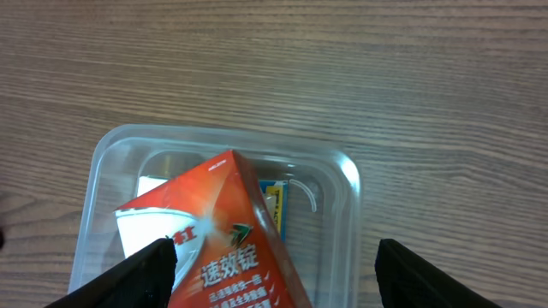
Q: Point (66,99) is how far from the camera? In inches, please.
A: Approximately 10.2 in.
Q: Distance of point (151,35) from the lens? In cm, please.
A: Approximately 25.4 cm.
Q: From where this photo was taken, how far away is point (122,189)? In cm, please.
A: Approximately 24.1 cm.
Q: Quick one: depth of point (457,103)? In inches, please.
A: Approximately 8.4 in.
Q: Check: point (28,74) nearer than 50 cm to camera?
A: Yep.
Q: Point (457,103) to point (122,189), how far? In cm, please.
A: Approximately 28.5 cm.
